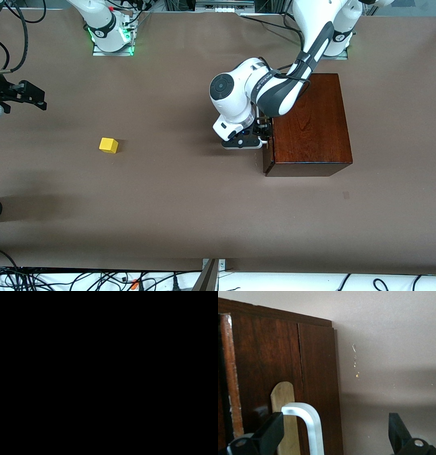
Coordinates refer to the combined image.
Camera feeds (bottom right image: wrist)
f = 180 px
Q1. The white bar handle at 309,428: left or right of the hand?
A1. left

